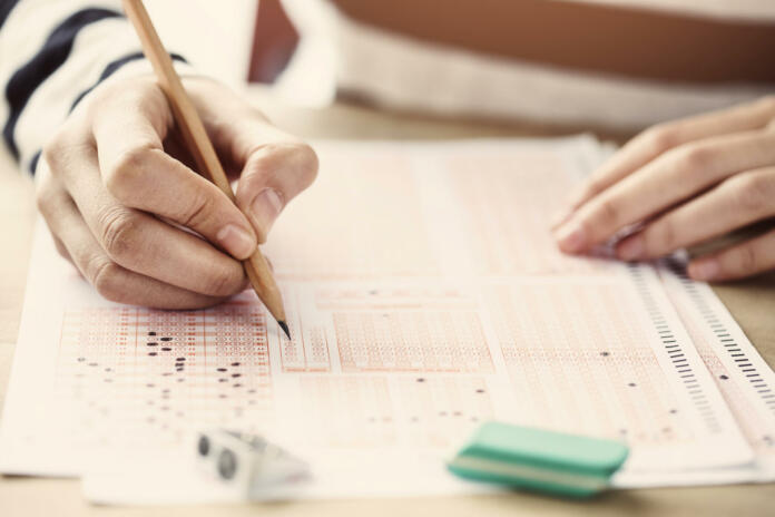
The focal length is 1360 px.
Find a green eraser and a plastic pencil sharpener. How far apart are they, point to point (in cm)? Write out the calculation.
Green eraser: pixel (539, 460), depth ≈ 35.3 cm
Plastic pencil sharpener: pixel (248, 462), depth ≈ 35.1 cm
Offset in the image plane ≈ 7.5 cm
Depth offset = 35.3 − 35.1 = 0.2 cm
Total distance = √(offset in the image plane² + depth offset²) = √(7.5² + 0.2²) = 7.5 cm
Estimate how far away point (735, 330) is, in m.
0.437
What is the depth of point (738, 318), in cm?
44.7
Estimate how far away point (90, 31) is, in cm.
49.3
